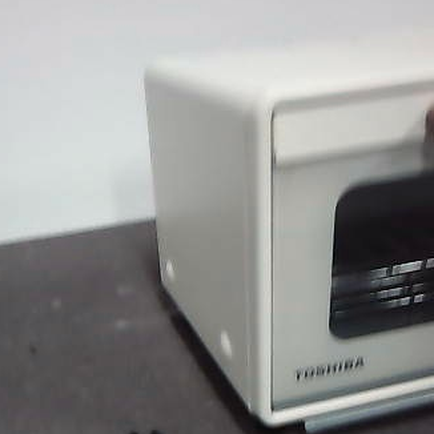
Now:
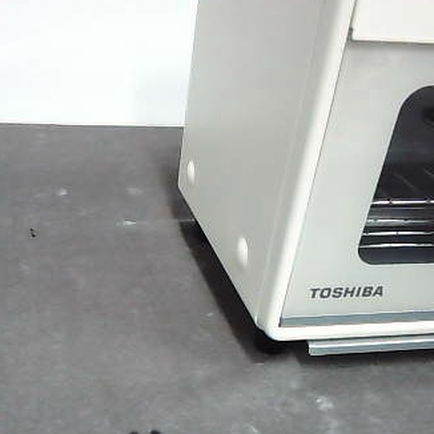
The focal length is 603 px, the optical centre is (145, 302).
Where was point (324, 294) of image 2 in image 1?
[308, 374]
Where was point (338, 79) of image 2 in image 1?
[273, 189]
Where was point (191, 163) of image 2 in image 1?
[168, 262]
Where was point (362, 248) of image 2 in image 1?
[334, 327]
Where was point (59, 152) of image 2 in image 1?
[49, 264]
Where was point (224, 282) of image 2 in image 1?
[219, 369]
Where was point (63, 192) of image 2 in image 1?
[57, 303]
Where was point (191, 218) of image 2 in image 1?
[179, 311]
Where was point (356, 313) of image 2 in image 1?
[343, 386]
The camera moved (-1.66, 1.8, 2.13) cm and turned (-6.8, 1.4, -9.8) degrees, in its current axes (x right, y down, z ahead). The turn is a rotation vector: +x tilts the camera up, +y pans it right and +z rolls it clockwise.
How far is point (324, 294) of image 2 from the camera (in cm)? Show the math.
In image 1: (308, 374)
Lens distortion: small
Without the rotation = (308, 374) rotated by (6.8, -1.4, 9.8) degrees = (283, 327)
Disparity in x = 283 - 324 = -41 px
Pixels from centre = 283 - 145 = 138 px
Depth = (focal length * move right - pixels from centre * move ahead) / disparity = (603 * (-1.66) - 138 * 2.13) / (-41) = (-1000.98 - 293.94) / (-41) = -1294.92 / (-41) = 31.6 cm
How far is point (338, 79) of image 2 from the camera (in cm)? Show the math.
In image 1: (273, 189)
Lens distortion: small
Without the rotation = (273, 189) rotated by (6.8, -1.4, 9.8) degrees = (285, 137)
Disparity in y = 137 - 79 = 58 px
Pixels from centre = 137 - 302 = -165 px
Depth = (focal length * move down - pixels from centre * move ahead) / disparity = (603 * 1.8 - (-165) * 2.13) / 58 = (1085.4 - (-351.45)) / 58 = 1436.85 / 58 = 24.8 cm
